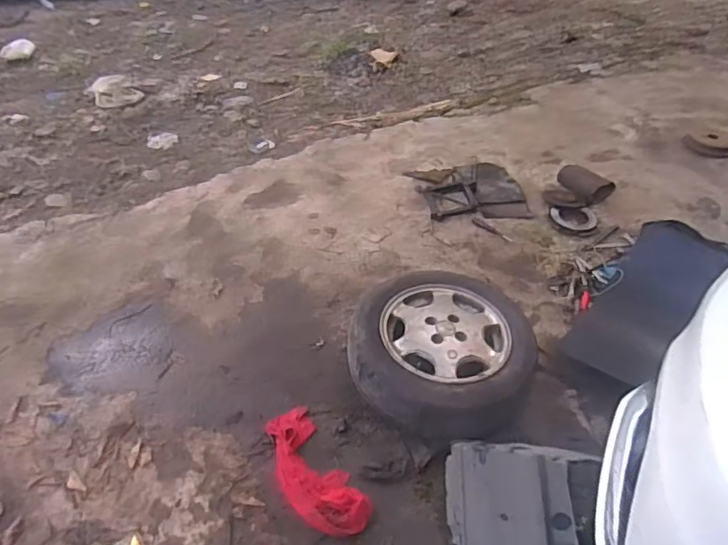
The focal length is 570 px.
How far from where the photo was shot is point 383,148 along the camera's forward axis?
104.97 inches

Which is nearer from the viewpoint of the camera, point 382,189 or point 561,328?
point 561,328

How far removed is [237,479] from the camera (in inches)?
57.71

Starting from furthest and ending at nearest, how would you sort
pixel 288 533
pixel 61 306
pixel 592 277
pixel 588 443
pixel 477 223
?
pixel 477 223, pixel 592 277, pixel 61 306, pixel 588 443, pixel 288 533

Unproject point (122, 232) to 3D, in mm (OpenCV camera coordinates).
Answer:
(-908, -151, 2126)

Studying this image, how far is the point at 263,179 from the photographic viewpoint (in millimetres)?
2451

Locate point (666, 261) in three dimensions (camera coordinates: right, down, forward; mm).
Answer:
(1085, -40, 2061)

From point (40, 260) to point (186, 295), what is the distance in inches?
22.32

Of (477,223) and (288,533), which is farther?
(477,223)

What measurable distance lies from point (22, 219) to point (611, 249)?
2.321 metres

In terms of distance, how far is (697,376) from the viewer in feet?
2.550

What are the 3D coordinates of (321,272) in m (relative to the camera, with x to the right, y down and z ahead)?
(-0.152, 0.001, 2.036)

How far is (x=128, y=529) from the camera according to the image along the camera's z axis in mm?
1359

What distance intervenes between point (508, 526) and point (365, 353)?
0.554 m

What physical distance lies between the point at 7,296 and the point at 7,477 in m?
0.676

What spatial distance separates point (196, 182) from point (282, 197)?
0.381 metres

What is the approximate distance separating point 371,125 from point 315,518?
202.7 centimetres

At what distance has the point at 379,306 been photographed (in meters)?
1.727

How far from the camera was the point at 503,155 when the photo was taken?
8.941 feet

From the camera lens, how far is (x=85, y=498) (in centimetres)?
139.8

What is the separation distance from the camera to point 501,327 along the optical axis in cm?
168.1

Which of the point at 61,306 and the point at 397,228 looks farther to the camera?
the point at 397,228

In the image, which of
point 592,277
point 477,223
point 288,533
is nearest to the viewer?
point 288,533
